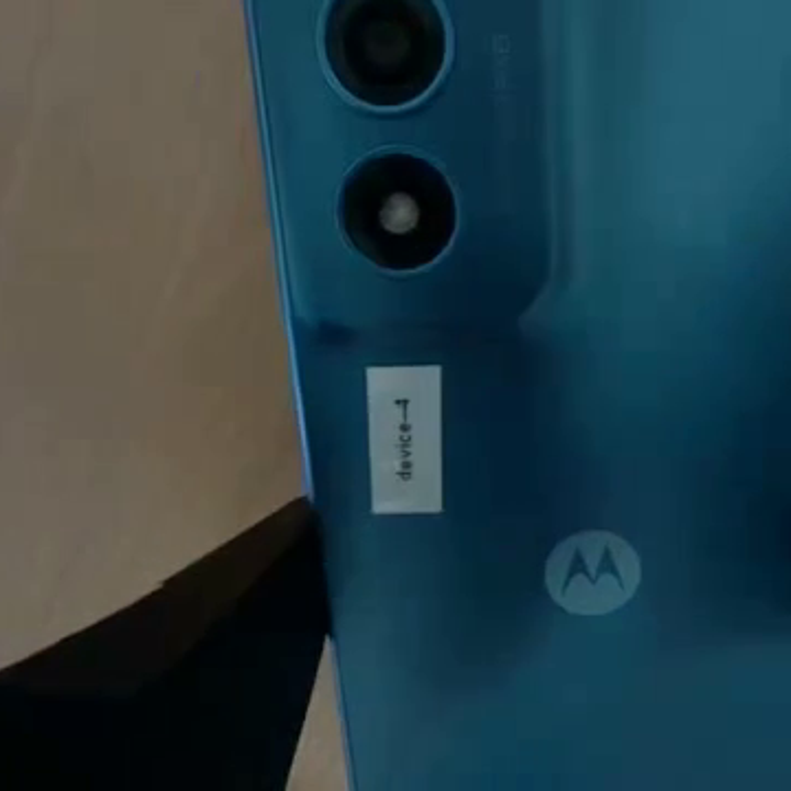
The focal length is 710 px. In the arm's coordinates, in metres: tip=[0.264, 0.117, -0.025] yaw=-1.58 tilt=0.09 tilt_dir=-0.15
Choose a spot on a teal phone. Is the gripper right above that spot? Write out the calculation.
Teal phone: at (592, 330)
Where the gripper would land: (552, 526)
Gap right in the image ≈ 0.002 m
Gap up in the image ≈ 0.034 m
Image right, in the arm's axes = (cos(yaw), sin(yaw)) = (cos(-1.58), sin(-1.58)) = (-0.009, -1.000)
Image up, in the arm's axes = (-sin(yaw), cos(yaw)) = (1.000, -0.009)
Move = gap right × image right + gap up × image up = 0.002 × (-0.009, -1.000) + 0.034 × (1.000, -0.009) = (0.034, -0.002) m
Target = tip + move = (0.264, 0.117) + (0.034, -0.002) = (0.298, 0.115) m
Length of the move = √(0.034² + (-0.002)²) = 0.034 m
Lined up (within 0.02 m)? 0.034 ≥ 0.02, so no
